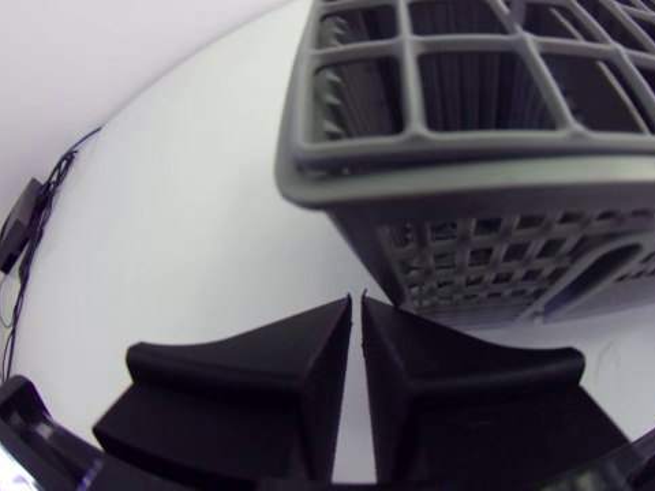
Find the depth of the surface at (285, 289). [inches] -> 6.5in.
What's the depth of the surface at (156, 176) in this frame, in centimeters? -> 26.6cm.
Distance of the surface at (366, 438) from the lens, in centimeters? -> 12.0cm.
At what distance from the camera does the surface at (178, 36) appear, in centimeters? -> 37.4cm.
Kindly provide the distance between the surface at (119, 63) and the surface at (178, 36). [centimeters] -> 11.5cm.
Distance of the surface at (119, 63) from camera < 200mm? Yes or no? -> No.
